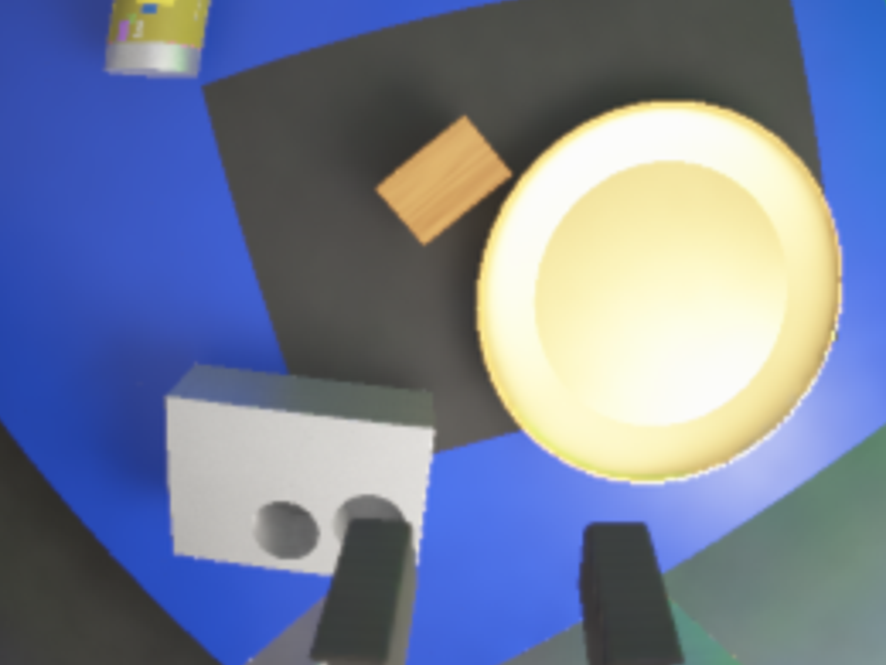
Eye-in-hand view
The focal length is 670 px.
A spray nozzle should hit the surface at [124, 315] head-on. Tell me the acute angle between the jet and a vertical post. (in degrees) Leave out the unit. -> 0
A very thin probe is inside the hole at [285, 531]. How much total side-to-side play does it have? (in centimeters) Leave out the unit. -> 5
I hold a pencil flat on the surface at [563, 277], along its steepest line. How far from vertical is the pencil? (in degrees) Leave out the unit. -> 90
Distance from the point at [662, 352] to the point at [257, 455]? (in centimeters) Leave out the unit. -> 28
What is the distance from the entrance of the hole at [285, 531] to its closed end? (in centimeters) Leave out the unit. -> 6
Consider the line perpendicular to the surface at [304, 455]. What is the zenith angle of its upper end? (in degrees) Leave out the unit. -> 0
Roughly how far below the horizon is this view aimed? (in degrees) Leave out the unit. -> 74
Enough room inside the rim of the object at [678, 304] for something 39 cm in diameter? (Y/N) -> N
